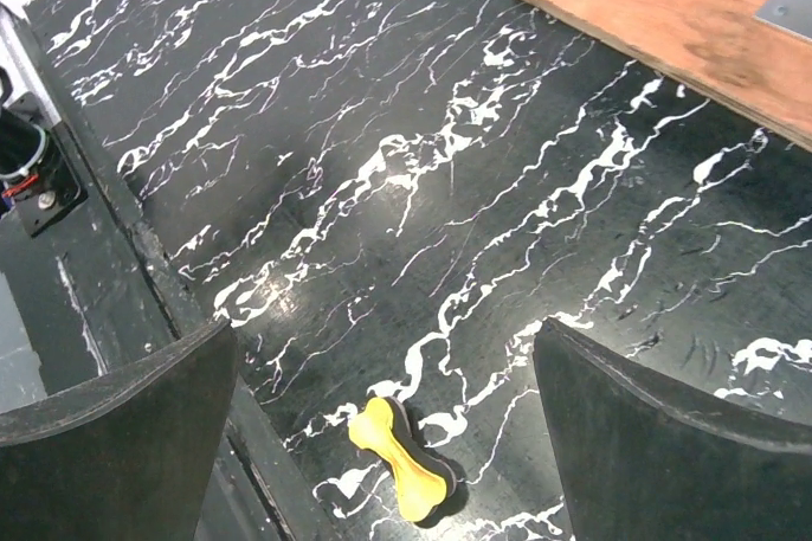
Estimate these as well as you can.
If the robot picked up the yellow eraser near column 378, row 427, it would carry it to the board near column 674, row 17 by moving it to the right in the frame.
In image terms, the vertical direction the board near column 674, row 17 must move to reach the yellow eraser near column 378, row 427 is down.
